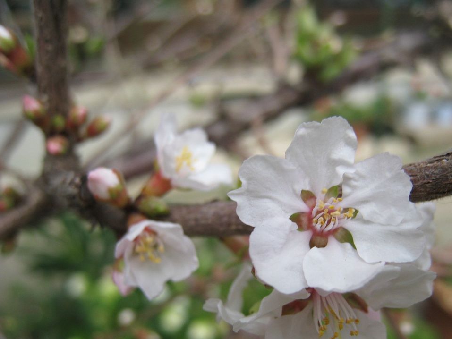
Find the depth of the flower center seen at (324, 217). [centimeters] Don't use digits. six centimetres
